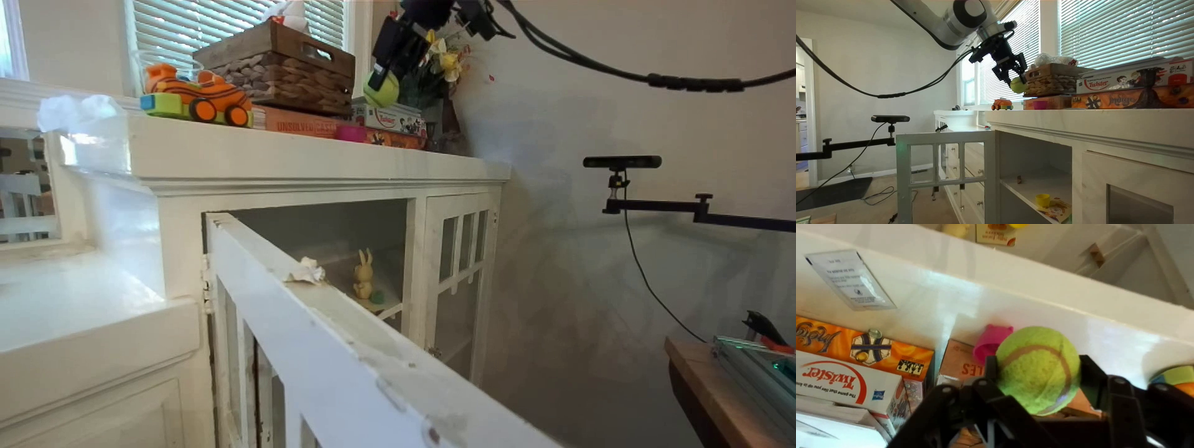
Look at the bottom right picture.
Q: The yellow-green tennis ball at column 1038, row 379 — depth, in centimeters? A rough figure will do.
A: 13 cm, roughly.
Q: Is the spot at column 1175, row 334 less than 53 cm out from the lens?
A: Yes.
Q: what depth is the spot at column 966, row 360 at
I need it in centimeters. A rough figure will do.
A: It's roughly 31 cm from the lens.
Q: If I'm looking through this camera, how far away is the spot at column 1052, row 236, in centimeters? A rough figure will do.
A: Roughly 58 cm.
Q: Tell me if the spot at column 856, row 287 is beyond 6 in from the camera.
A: Yes.
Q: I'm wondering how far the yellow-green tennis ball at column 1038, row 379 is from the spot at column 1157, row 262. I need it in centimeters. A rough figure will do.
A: Looks like 60 cm.
